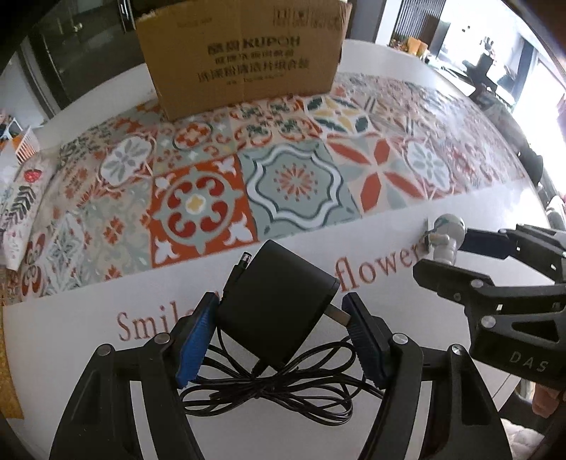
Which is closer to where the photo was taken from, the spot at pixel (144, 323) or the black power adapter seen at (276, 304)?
the black power adapter seen at (276, 304)
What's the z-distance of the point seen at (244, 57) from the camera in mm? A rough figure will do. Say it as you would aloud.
one hundred seventy-five millimetres
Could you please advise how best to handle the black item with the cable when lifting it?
Grip its body, not the cable.
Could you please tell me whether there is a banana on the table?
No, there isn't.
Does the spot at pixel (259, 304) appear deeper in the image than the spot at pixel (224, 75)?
no
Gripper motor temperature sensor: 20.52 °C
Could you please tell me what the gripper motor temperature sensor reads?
The gripper motor temperature sensor reads 20.52 °C.
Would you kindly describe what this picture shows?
A robot gripper with black fingers is positioned over a black block-shaped object and a loose black cable on a table with a patterned cloth and a cardboard box.
